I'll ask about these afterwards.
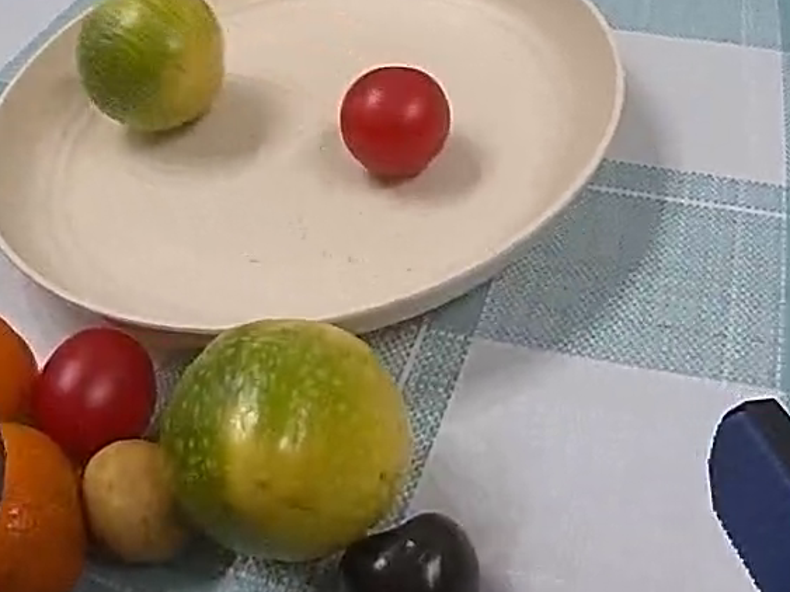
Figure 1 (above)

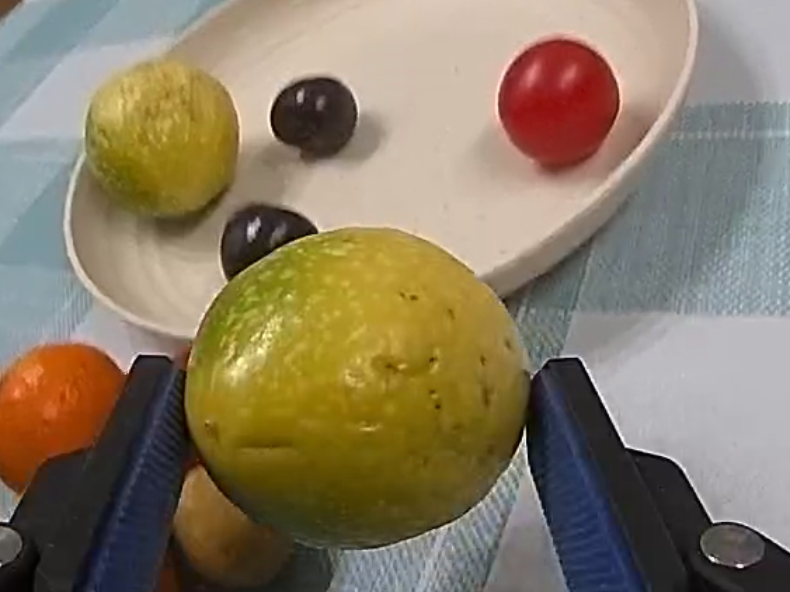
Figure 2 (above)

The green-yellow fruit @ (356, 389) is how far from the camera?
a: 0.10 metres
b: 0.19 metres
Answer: a
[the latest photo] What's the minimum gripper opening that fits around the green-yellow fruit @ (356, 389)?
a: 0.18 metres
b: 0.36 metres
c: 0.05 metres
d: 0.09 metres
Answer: c
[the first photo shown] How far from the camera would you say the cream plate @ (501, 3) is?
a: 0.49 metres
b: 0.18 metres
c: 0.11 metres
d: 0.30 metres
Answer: d
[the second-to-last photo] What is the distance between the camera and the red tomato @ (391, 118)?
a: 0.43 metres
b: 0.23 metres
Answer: b
